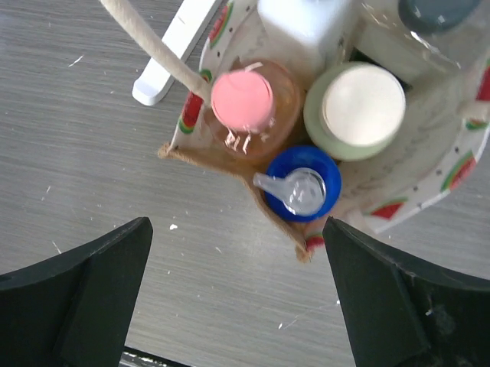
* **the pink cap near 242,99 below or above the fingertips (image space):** above
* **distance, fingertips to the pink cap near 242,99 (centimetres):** 6.1
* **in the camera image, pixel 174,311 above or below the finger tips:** below
